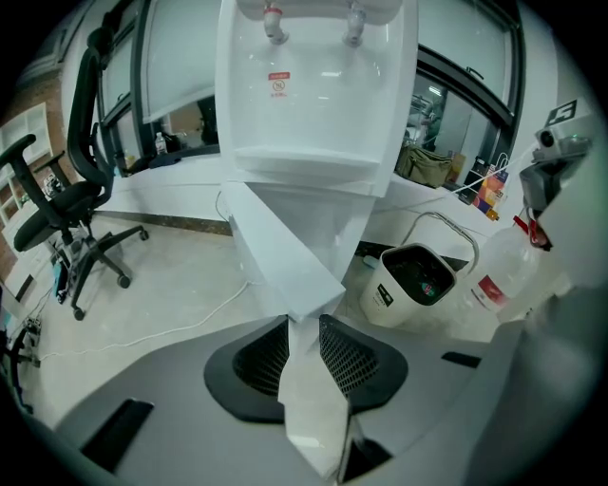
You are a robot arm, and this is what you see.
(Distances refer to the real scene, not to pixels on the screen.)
Between pixel (227,136) and pixel (320,193), the distance is 0.198 meters.
Between pixel (431,226) and pixel (214,212), the distance is 1.040 meters.
Between pixel (347,277) and pixel (278,361), the distance is 0.542 meters.
Between pixel (278,361) and pixel (347,277), the lens is nearest to pixel (278,361).
Between pixel (227,136) and pixel (431,226), the one more in the foreground is pixel (227,136).
Of pixel (214,212) and pixel (426,162), the one nearer the lens is pixel (426,162).
